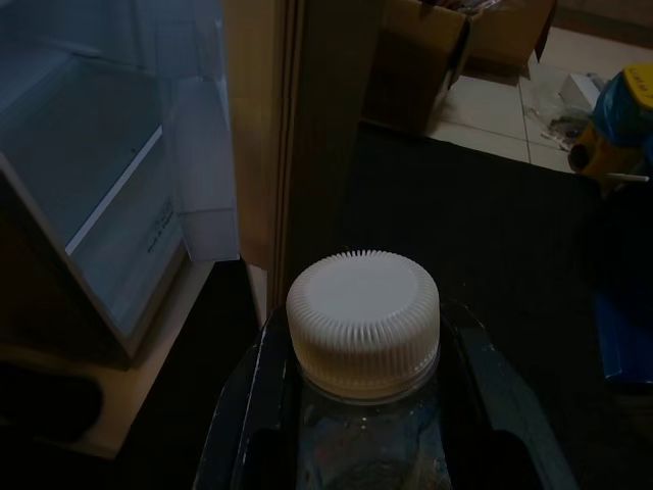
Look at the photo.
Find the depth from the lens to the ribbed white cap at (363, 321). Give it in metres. 0.066 metres
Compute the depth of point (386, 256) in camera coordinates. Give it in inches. 3.3 inches
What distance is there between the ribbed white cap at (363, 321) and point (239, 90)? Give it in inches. 6.7 inches
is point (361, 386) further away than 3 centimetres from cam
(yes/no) yes
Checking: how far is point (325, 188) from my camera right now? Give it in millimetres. 241 millimetres
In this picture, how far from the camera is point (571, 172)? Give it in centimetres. 89.9 centimetres
